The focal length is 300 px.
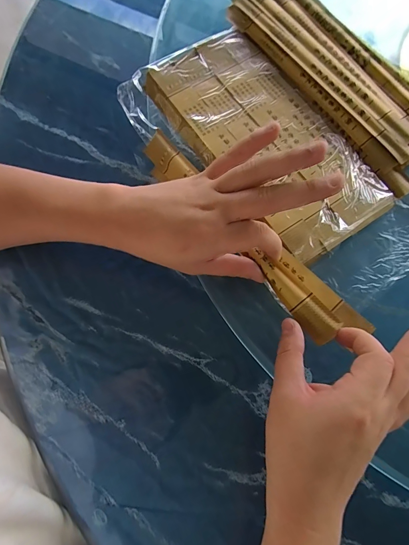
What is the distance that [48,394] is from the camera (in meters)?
0.293

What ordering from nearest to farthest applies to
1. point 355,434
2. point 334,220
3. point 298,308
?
point 355,434, point 298,308, point 334,220

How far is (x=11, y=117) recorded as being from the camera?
38.7 centimetres

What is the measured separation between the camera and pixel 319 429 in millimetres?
194

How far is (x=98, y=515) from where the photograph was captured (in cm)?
26.4

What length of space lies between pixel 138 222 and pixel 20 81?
32.2cm

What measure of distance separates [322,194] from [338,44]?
24.6 cm

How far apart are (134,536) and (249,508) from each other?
10.7 centimetres

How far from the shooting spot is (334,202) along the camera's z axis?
301 millimetres

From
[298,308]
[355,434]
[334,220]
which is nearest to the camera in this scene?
[355,434]

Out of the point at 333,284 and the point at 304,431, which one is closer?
the point at 304,431

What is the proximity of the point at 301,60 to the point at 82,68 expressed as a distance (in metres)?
0.277

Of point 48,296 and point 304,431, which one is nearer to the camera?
point 304,431

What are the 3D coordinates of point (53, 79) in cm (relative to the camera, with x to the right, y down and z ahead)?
(-19.5, -24.8, 40.0)

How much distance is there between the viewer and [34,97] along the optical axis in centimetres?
39.1

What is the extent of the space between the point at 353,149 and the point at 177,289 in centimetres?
23.8

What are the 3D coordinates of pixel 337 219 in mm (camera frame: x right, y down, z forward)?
(125, -49, 288)

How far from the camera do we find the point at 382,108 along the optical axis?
0.317 metres

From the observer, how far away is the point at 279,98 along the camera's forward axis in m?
0.336

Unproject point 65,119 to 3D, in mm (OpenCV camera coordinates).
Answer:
(-173, -189, 384)

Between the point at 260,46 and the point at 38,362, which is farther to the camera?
the point at 260,46

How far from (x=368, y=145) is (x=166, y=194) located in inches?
8.69

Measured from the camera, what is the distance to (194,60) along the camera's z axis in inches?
13.48
